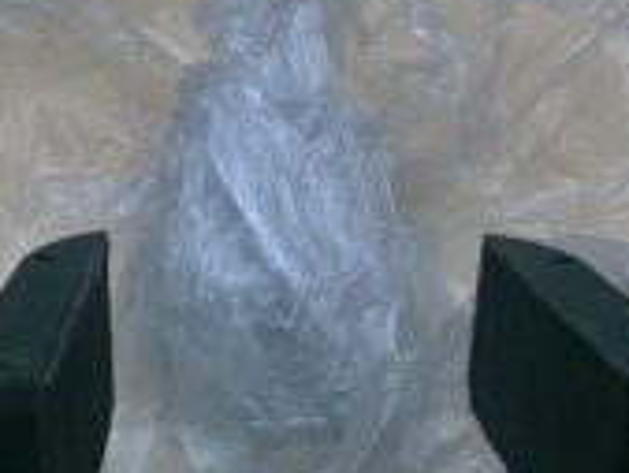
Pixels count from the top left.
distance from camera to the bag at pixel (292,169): 15.2 cm
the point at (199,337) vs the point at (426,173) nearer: the point at (199,337)
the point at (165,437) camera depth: 14.3 cm
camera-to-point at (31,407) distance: 6.7 cm
